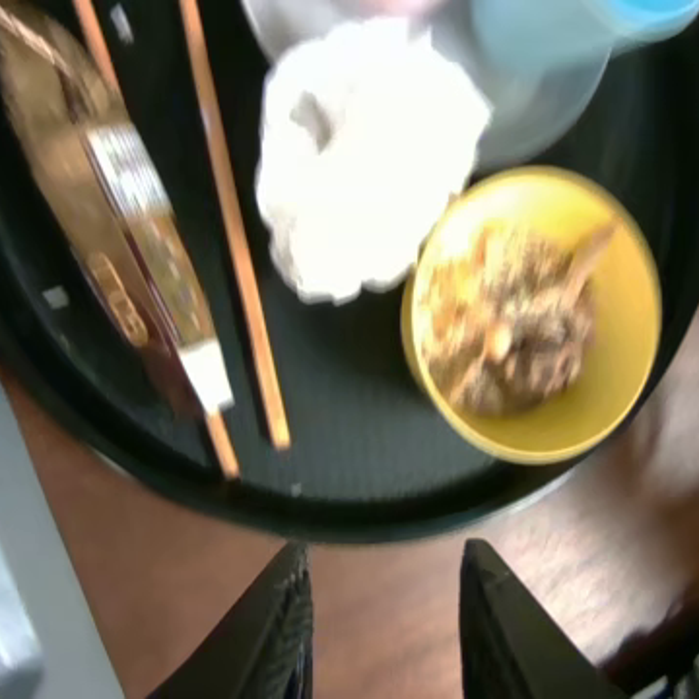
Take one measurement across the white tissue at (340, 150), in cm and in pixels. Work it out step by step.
Physical span ≈ 7.8 cm
Endpoints: (264, 100), (439, 215)
Span in pixels = √((439 − 264)² + (215 − 100)²) = 209 px
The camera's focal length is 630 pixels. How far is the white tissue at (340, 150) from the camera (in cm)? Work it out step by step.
Distance from the camera = focal length × physical span ÷ span in pixels = 630 × 7.8 ÷ 209 = 23.5 cm
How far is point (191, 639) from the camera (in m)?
0.272
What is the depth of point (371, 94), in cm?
23.3
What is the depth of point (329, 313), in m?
0.283
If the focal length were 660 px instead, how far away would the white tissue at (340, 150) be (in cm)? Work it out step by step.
Distance from the camera = focal length × physical span ÷ span in pixels = 660 × 7.8 ÷ 209 = 24.6 cm
